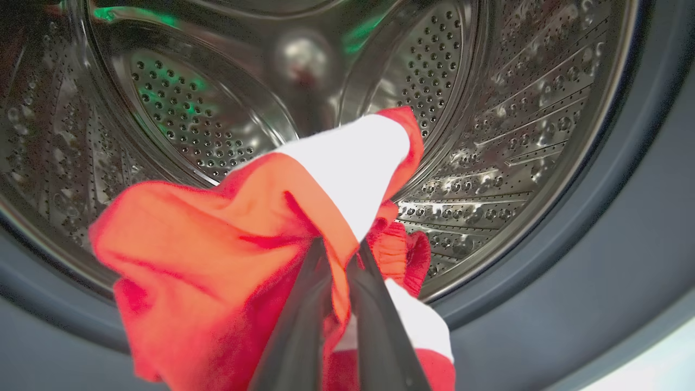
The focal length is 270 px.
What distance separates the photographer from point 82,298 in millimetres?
146
